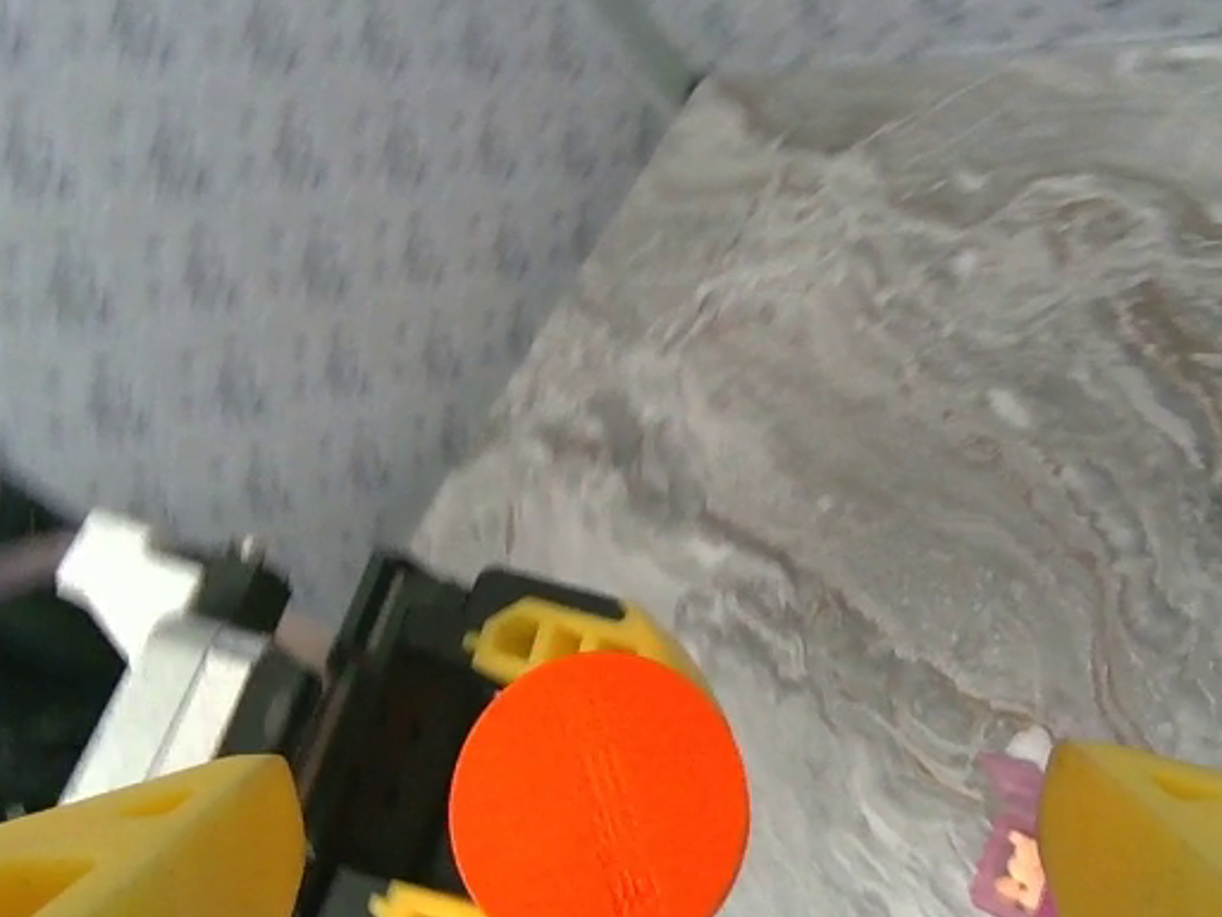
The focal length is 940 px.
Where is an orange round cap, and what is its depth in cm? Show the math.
Position in the image: (600, 810)
Edges: (449, 809), (748, 809)
Span in the image = 748 - 449 = 299 px
Real span ≈ 4.9 cm
Distance = focal length * real span / span in the image = 940 * 4.9 / 299 = 15.4 cm
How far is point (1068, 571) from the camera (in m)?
0.44
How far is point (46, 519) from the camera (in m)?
0.23
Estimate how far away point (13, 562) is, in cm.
21.3
